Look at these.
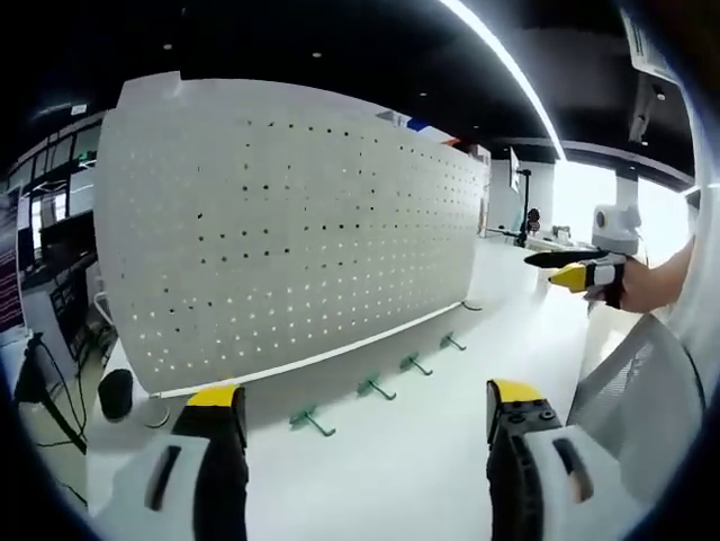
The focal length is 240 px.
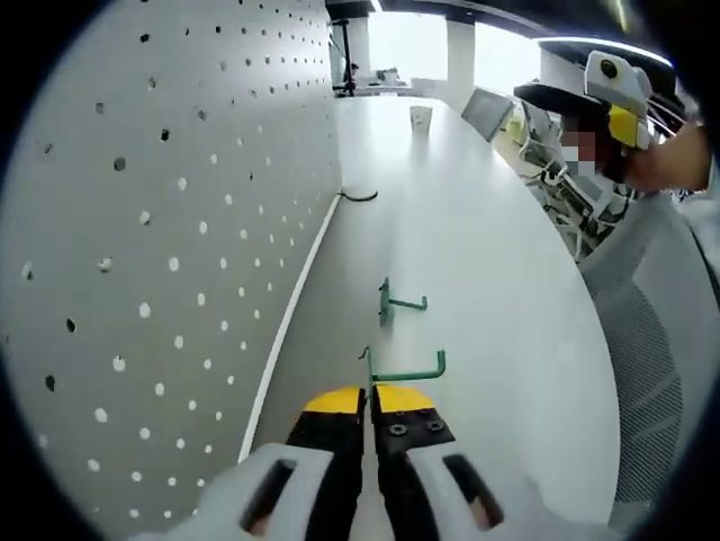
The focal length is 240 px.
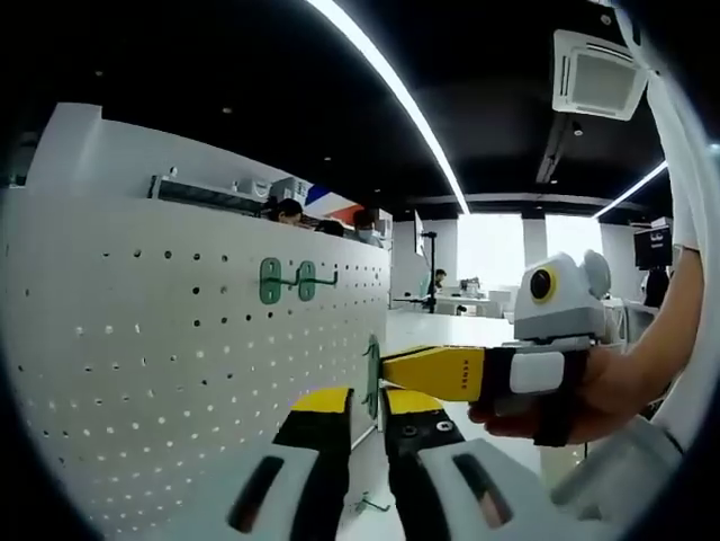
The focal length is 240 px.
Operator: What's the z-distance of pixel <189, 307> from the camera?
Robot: Looking through the camera, pixel <189, 307> is about 14.4 cm away.
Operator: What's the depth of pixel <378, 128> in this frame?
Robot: Pixel <378, 128> sits 255.2 cm from the camera.
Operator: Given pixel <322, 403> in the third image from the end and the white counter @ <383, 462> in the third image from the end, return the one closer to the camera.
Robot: Of the white counter @ <383, 462> in the third image from the end and pixel <322, 403> in the third image from the end, the one nearer the lens is the white counter @ <383, 462> in the third image from the end.
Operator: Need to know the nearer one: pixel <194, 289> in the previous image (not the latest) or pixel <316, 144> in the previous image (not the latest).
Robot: Depth-wise, of pixel <194, 289> in the previous image (not the latest) and pixel <316, 144> in the previous image (not the latest), the nearer is pixel <194, 289> in the previous image (not the latest).
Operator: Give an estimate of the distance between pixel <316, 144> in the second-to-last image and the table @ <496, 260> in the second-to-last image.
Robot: The distance separating pixel <316, 144> in the second-to-last image and the table @ <496, 260> in the second-to-last image is roughly 24.2 cm.
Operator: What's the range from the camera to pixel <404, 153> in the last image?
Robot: From the lens, pixel <404, 153> in the last image is about 316.6 cm away.
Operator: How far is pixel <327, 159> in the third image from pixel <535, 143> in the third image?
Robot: Measured point to point, pixel <327, 159> in the third image and pixel <535, 143> in the third image are 316.9 cm apart.
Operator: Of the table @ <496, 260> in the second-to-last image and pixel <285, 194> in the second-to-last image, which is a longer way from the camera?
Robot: Of the table @ <496, 260> in the second-to-last image and pixel <285, 194> in the second-to-last image, the one with the larger depth is the table @ <496, 260> in the second-to-last image.
